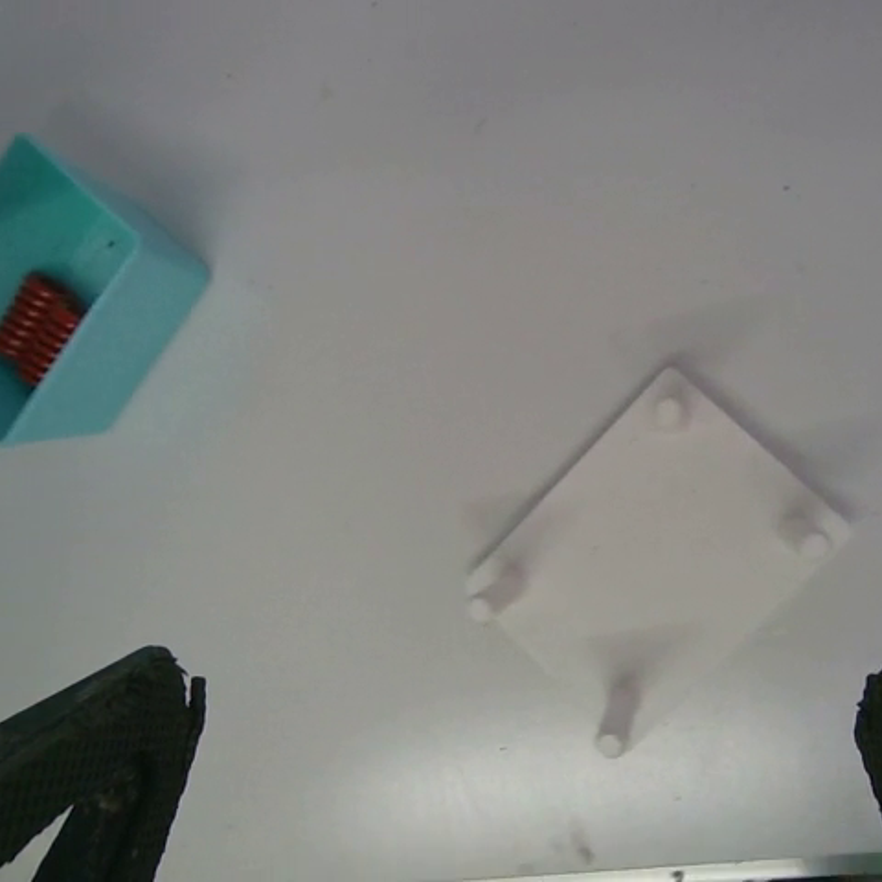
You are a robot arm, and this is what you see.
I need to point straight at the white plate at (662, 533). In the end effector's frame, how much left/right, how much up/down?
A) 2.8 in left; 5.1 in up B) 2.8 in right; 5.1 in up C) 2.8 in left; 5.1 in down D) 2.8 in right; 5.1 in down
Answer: D)
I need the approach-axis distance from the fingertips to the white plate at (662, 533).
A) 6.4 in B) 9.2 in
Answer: B)
